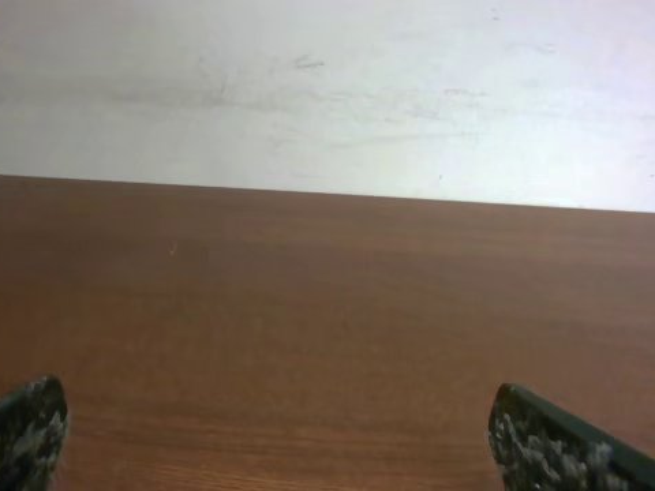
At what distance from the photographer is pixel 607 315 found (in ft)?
1.385

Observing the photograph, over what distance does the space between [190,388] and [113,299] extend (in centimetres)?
13.8

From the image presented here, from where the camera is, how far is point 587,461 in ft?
0.237

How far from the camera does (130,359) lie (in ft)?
1.077

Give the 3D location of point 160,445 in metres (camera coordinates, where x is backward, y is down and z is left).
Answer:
(-0.268, 0.125, 0.105)

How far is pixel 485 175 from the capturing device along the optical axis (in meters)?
0.613

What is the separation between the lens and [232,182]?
24.68 inches

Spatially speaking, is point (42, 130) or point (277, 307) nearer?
point (277, 307)

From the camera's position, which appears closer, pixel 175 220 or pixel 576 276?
pixel 576 276

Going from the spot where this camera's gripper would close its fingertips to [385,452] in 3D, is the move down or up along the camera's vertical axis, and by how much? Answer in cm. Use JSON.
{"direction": "down", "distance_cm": 9.5}

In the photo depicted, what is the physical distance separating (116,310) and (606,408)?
1.278 ft

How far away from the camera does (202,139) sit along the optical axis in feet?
1.960

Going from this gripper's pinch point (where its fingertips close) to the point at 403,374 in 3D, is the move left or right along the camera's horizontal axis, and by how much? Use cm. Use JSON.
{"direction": "right", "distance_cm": 6.6}

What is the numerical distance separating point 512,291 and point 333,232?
200 millimetres

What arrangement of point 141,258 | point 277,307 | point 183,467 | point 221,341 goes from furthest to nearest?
1. point 141,258
2. point 277,307
3. point 221,341
4. point 183,467

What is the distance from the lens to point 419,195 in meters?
0.630

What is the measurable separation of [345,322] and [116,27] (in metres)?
0.461

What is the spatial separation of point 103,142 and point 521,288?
1.844ft

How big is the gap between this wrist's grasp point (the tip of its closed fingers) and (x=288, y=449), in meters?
0.203

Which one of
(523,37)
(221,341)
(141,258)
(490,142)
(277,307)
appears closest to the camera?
(221,341)

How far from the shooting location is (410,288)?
43.9 centimetres

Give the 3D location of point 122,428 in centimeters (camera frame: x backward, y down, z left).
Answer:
(-27.5, 12.0, 13.4)

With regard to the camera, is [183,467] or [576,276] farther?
[576,276]

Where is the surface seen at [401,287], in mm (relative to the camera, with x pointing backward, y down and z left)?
(-441, 41, -71)

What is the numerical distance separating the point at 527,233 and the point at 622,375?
233 millimetres

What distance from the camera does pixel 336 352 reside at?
0.354 m

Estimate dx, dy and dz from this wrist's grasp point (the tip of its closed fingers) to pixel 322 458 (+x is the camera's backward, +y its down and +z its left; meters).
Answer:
(-0.177, 0.097, -0.006)
